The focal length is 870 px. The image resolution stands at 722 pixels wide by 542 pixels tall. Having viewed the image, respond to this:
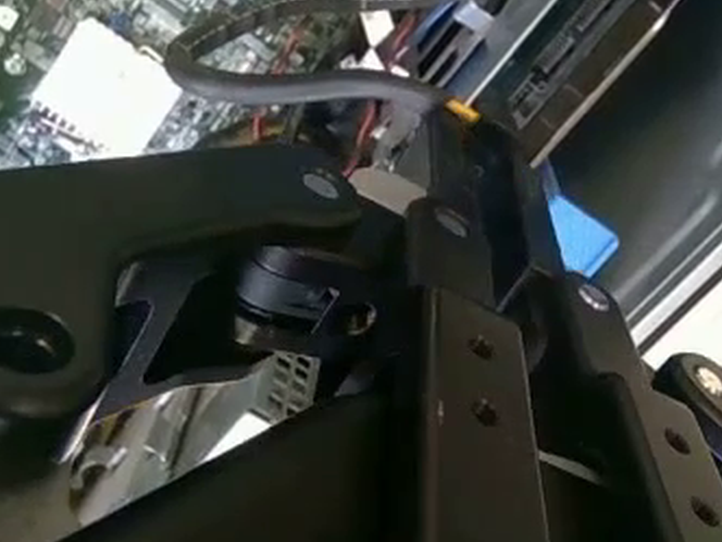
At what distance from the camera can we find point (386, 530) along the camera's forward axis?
2.98 inches

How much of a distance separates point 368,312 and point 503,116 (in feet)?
0.361

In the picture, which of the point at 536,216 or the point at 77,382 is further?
the point at 536,216

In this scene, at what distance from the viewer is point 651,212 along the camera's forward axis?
0.245 meters

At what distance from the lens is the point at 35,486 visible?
2.91 inches

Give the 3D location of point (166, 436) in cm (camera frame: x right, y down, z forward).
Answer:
(-6.4, 5.4, 29.7)

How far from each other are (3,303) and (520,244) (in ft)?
0.265

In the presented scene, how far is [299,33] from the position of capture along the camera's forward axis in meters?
0.332

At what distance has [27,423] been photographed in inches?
2.73

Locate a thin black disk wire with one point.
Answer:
[288,90]

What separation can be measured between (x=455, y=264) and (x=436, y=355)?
0.98 inches

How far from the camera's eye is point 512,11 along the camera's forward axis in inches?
8.94

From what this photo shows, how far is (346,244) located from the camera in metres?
0.111

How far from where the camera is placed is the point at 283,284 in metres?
0.107

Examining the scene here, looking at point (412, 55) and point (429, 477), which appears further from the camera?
point (412, 55)

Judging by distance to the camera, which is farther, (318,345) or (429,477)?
(318,345)

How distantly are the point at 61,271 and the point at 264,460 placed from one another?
0.025m

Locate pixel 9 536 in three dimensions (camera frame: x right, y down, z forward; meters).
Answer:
(-0.027, 0.020, 0.070)
